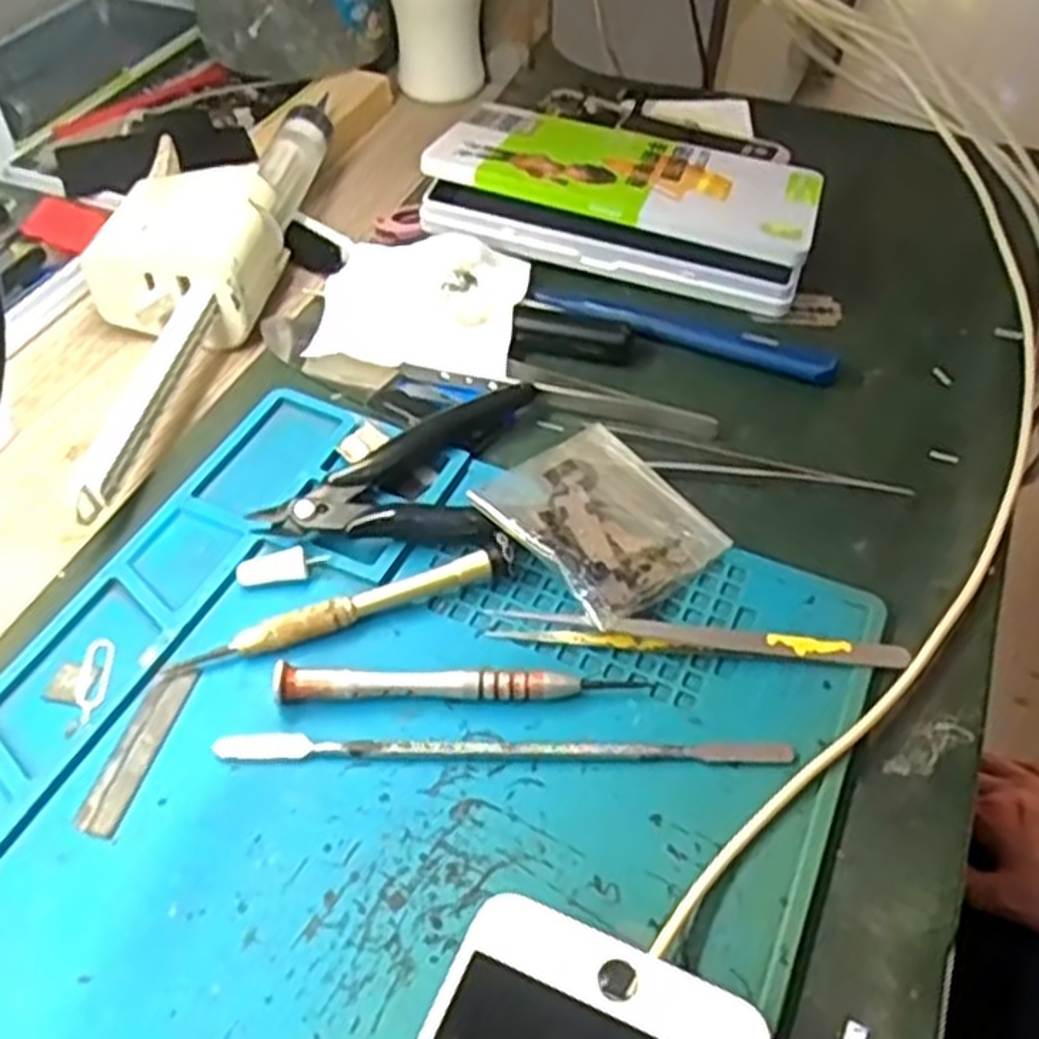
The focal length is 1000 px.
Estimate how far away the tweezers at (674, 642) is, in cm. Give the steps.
Opposite edges: (491, 631), (912, 659)
True span across the line of sight ≈ 13.6 cm
Apparent span = √((912 - 491)² + (659 - 631)²) = 422 px
Depth = focal length · true span / apparent span = 1000 · 13.6 / 422 = 32.2 cm
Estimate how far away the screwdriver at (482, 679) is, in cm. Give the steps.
Opposite edges: (272, 681), (648, 683)
True span across the line of sight ≈ 11.6 cm
Apparent span = √((648 - 272)² + (683 - 681)²) = 376 px
Depth = focal length · true span / apparent span = 1000 · 11.6 / 376 = 30.9 cm
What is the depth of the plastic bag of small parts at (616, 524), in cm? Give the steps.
Opposite edges: (536, 454), (674, 591)
True span across the line of sight ≈ 6.8 cm
Apparent span = √((674 - 536)² + (591 - 454)²) = 194 px
Depth = focal length · true span / apparent span = 1000 · 6.8 / 194 = 35.1 cm
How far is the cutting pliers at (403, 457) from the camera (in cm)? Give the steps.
Opposite edges: (273, 526), (526, 384)
True span across the line of sight ≈ 10.8 cm
Apparent span = √((526 - 273)² + (526 - 384)²) = 290 px
Depth = focal length · true span / apparent span = 1000 · 10.8 / 290 = 37.2 cm
